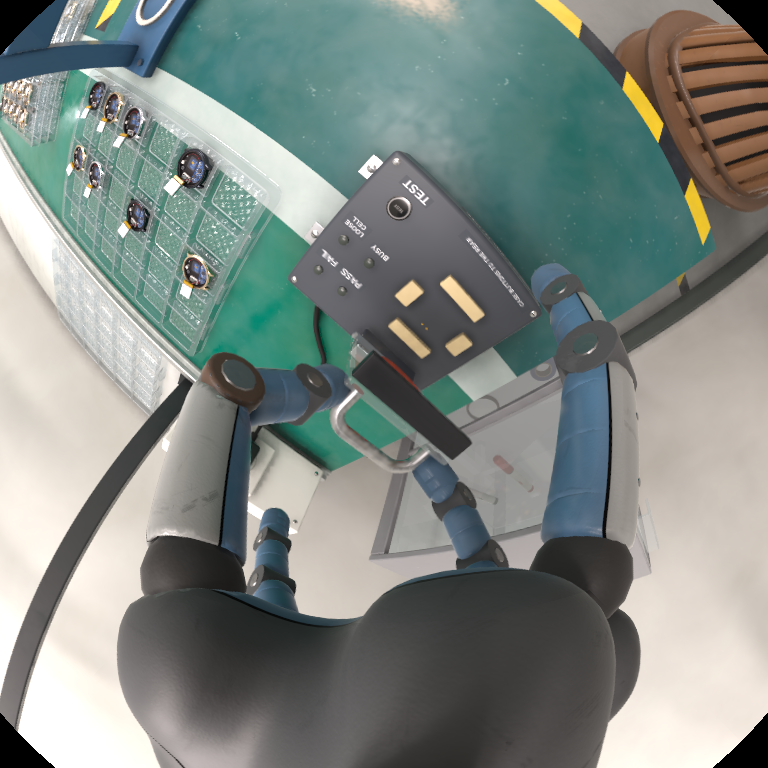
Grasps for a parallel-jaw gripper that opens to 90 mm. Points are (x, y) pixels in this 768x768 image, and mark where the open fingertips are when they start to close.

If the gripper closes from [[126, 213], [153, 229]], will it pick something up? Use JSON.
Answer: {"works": true}

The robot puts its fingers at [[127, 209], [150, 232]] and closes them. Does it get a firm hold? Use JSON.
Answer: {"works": true}

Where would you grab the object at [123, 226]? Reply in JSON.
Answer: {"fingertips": [[128, 197], [150, 234]]}

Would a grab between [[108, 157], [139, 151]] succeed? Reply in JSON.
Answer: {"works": false, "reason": "slips"}

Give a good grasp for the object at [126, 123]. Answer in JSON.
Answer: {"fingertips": [[135, 153], [141, 97]]}

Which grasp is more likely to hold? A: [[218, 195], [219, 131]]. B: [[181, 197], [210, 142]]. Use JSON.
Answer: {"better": "B", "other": "slips"}

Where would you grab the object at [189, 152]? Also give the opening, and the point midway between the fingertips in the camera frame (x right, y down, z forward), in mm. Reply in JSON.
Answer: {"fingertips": [[193, 137], [197, 198]], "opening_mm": 69, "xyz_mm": [-192, -220, 212]}

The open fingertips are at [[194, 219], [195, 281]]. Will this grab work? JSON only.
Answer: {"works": false, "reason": "finger_hits_object"}

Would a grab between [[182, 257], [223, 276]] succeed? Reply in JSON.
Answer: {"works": true}

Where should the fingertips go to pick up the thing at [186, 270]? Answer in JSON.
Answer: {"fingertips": [[194, 295], [202, 245]]}

